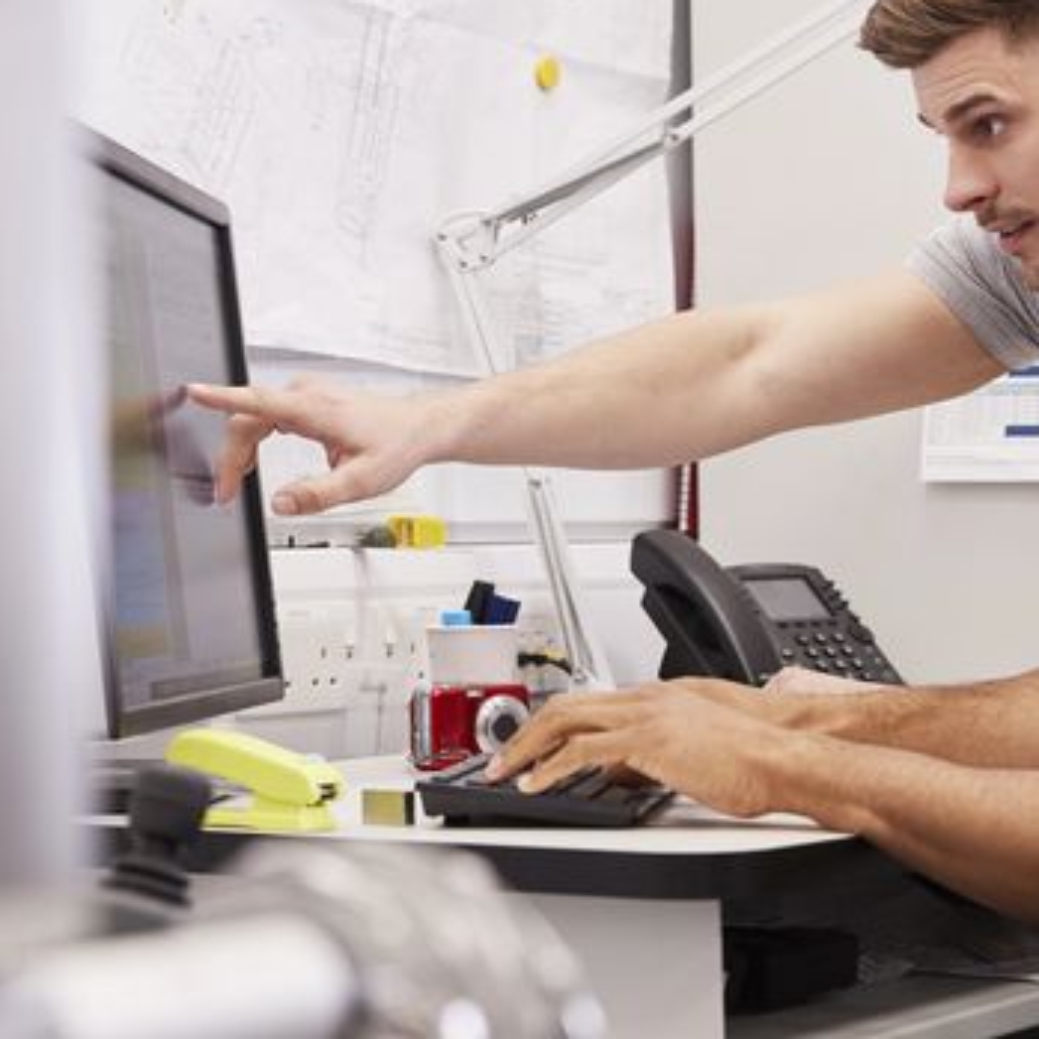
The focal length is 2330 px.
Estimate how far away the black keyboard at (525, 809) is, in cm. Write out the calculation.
Edge pixels: (415, 788), (675, 797)
Real size ≈ 15.7 cm
Size in pixels = √((675 - 415)² + (797 - 788)²) = 260 px
Depth = focal length × real size / size in pixels = 2330 × 15.7 / 260 = 140.7 cm
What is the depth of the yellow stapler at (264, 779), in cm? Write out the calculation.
Edge pixels: (163, 755), (342, 794)
Real size ≈ 11.6 cm
Size in pixels = √((342 - 163)² + (794 - 755)²) = 183 px
Depth = focal length × real size / size in pixels = 2330 × 11.6 / 183 = 147.7 cm
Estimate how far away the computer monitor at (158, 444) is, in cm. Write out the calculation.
Edge pixels: (154, 163), (169, 729)
Real size ≈ 37.3 cm
Size in pixels = √((169 - 154)² + (729 - 163)²) = 566 px
Depth = focal length × real size / size in pixels = 2330 × 37.3 / 566 = 153.5 cm
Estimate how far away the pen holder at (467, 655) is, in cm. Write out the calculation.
Edge pixels: (426, 656), (518, 654)
Real size ≈ 7.5 cm
Size in pixels = √((518 - 426)² + (656 - 654)²) = 92 px
Depth = focal length × real size / size in pixels = 2330 × 7.5 / 92 = 189.9 cm
